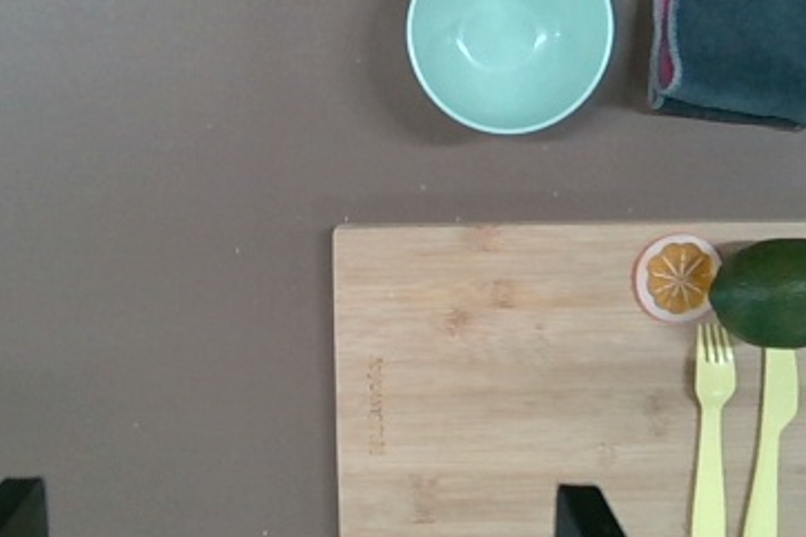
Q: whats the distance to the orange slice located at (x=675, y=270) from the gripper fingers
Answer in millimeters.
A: 442mm
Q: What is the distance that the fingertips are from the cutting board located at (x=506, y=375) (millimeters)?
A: 425mm
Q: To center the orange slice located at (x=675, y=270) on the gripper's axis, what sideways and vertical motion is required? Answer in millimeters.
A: 213mm right, then 37mm down
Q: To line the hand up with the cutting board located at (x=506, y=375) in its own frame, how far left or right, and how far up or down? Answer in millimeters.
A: 107mm right, then 109mm down
